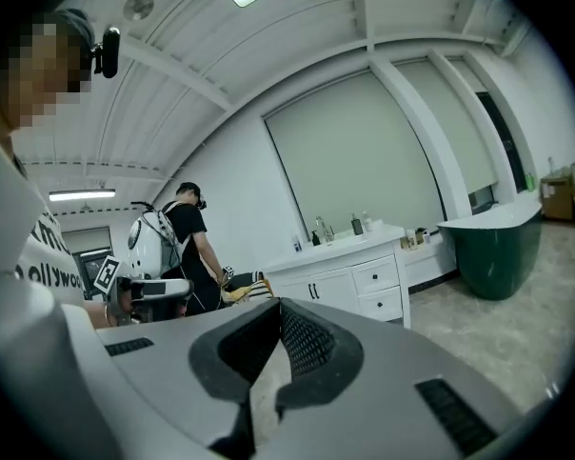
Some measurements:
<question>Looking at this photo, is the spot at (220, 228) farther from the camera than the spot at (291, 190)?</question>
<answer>yes</answer>
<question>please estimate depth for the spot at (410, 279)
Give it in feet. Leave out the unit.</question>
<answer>3.7</answer>
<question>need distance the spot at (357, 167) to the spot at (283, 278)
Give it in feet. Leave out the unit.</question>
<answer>4.3</answer>
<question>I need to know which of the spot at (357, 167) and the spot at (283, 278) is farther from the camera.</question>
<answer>spot at (357, 167)</answer>
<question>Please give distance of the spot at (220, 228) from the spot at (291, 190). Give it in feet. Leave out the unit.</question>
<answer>3.8</answer>
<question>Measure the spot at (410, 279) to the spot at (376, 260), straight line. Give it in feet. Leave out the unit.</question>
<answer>2.5</answer>
